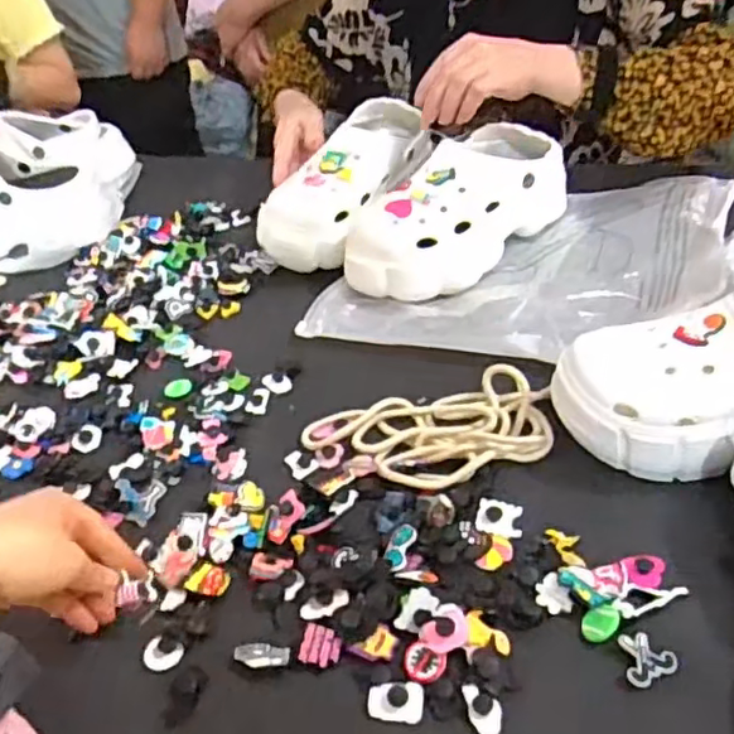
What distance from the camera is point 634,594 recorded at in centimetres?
46.5

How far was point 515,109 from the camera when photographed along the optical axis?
0.979 metres

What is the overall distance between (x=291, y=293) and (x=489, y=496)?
0.334 metres

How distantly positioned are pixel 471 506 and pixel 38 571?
0.912 ft

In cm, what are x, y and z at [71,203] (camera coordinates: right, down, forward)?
(-34.2, -18.9, 87.2)

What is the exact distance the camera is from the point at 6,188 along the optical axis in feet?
2.790

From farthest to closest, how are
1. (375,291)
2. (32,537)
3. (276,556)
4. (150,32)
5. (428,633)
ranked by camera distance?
(150,32) > (375,291) > (276,556) > (428,633) > (32,537)

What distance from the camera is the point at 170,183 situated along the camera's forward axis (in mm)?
1016

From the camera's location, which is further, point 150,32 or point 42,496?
point 150,32

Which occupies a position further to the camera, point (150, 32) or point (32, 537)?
point (150, 32)

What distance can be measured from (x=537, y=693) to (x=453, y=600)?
0.235ft

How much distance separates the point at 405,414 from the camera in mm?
611

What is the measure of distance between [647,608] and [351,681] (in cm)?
18.1

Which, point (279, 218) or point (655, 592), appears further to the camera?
point (279, 218)

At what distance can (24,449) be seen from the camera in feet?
2.077

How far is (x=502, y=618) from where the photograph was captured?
457 millimetres

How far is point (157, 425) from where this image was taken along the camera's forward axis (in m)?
0.620

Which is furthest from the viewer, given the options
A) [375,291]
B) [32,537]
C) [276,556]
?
[375,291]

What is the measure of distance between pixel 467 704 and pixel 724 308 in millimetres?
301

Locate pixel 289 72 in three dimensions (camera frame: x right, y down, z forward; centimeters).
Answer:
(-10.8, -41.1, 105.1)

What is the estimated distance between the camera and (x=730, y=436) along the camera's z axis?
0.495 metres

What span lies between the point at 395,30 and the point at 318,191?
15.65 inches

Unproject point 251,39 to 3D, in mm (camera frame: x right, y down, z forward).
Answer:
(-227, -645, 1486)
